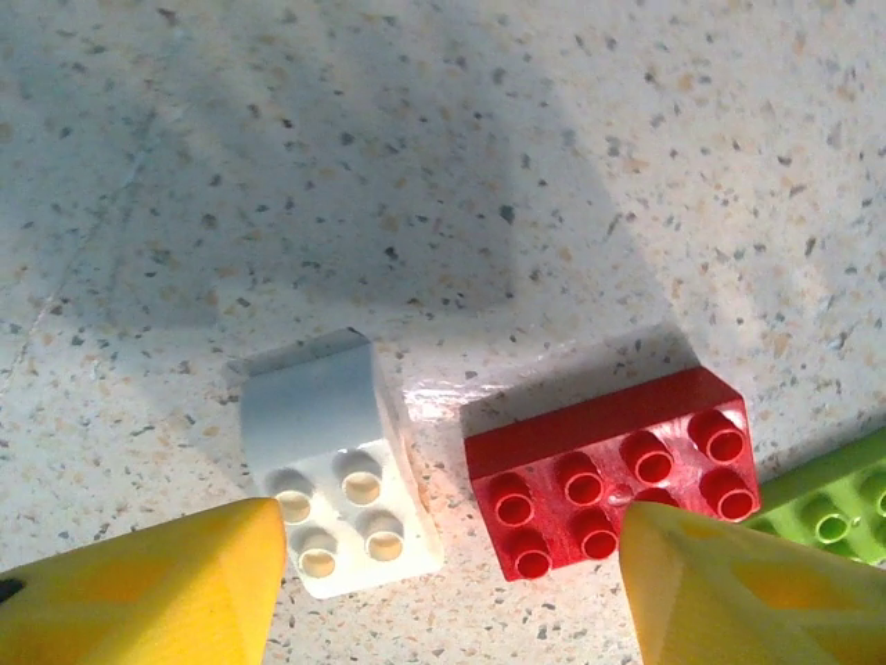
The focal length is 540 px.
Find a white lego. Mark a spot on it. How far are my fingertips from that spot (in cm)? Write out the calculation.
Where the fingertips would meet: at (450, 529), depth ~ 9.3 cm
White lego: at (339, 485), depth ~ 11.8 cm
Forward = object depth - fingertip depth = 11.8 - 9.3 = 2.5 cm
Right of the fingertips ~ -2.4 cm
Down from the fingertips ~ 0.0 cm
Straight-line distance = sqrt(forward**2 + right**2 + down**2) = sqrt(2.5**2 + (-2.4)**2 + 0.0**2) = 3.5 cm
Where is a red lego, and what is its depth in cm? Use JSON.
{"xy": [609, 471], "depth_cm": 12.3}
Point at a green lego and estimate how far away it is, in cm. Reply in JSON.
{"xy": [831, 513], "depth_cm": 13.4}
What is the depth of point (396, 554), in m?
0.123
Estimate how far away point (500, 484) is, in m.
0.121
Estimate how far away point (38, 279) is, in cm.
12.3
